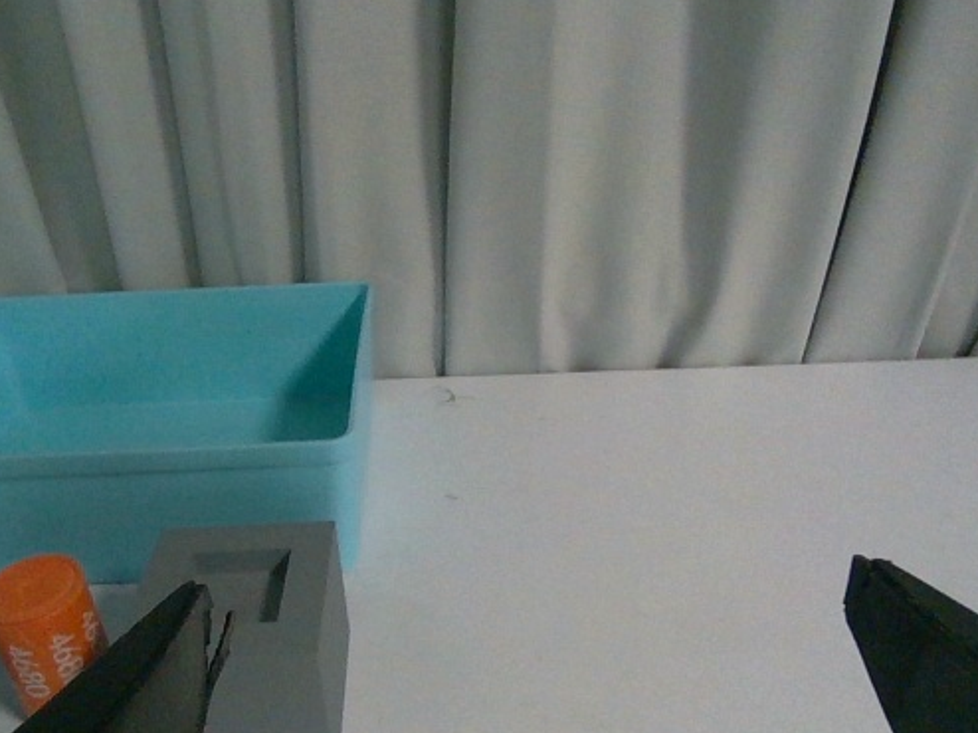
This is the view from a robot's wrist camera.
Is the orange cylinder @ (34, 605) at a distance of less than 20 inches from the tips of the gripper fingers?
yes
